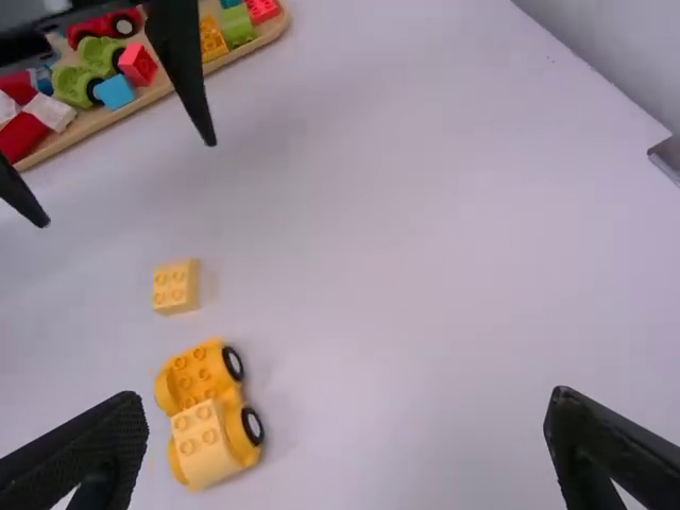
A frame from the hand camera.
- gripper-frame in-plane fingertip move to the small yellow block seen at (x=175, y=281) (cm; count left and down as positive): +14, +9
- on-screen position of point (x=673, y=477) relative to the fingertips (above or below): below
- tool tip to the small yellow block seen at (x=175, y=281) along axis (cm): 23
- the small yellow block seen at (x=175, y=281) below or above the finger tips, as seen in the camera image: above
